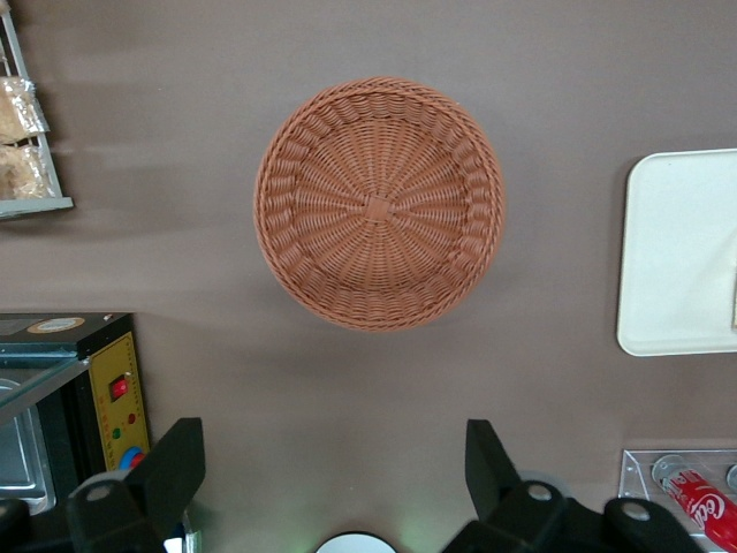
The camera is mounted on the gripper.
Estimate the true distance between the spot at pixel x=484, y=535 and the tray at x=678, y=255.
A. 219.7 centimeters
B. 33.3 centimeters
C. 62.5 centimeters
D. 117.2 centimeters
C.
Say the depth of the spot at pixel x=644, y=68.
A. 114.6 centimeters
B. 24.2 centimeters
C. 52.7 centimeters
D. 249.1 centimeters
C.
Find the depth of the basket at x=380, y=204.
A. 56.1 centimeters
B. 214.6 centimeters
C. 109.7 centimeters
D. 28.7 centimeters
A.
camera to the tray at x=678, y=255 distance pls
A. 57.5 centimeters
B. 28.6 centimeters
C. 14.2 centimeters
A.
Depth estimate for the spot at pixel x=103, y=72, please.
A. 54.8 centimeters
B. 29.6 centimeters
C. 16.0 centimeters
A.
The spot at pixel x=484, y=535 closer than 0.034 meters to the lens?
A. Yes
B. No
B.
